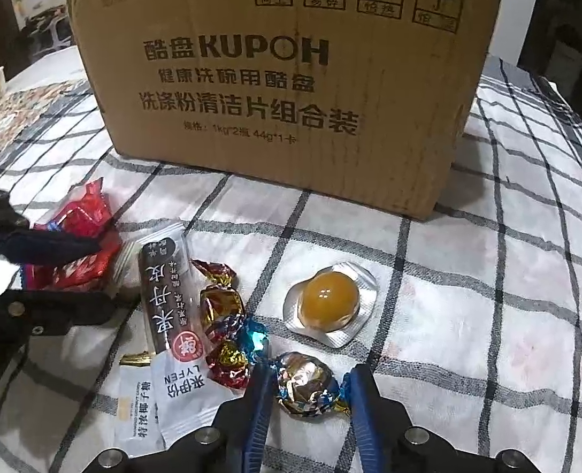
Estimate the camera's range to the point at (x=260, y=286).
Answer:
The depth is 0.158 metres.
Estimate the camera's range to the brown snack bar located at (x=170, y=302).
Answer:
The depth is 0.138 metres.
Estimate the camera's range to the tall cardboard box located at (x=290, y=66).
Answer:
The depth is 0.137 metres.
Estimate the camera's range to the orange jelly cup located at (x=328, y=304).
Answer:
The depth is 0.137 metres.
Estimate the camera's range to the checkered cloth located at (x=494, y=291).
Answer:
The depth is 0.150 metres.
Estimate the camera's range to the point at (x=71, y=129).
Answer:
The depth is 0.298 metres.
